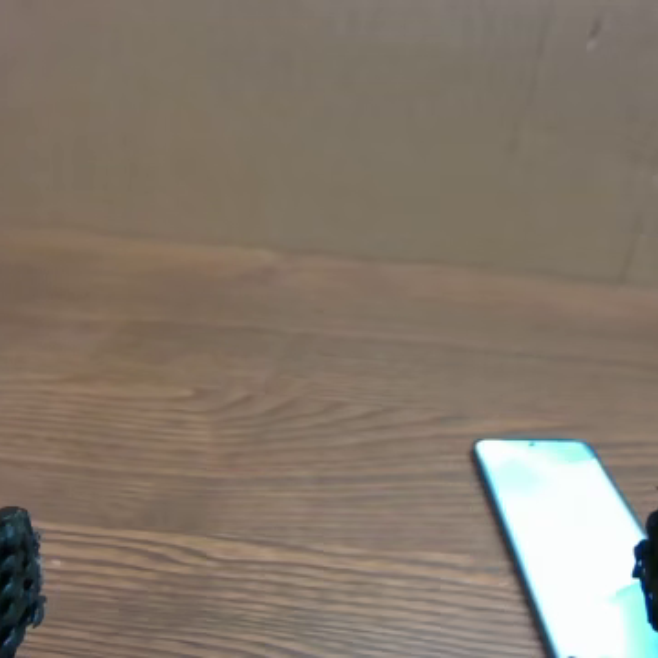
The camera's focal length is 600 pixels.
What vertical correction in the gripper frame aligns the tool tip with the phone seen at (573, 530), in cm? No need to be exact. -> It's 16 centimetres down.
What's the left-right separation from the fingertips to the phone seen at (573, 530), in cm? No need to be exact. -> Around 13 centimetres to the right.
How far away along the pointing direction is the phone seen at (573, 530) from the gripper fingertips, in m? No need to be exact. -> Roughly 0.16 metres.
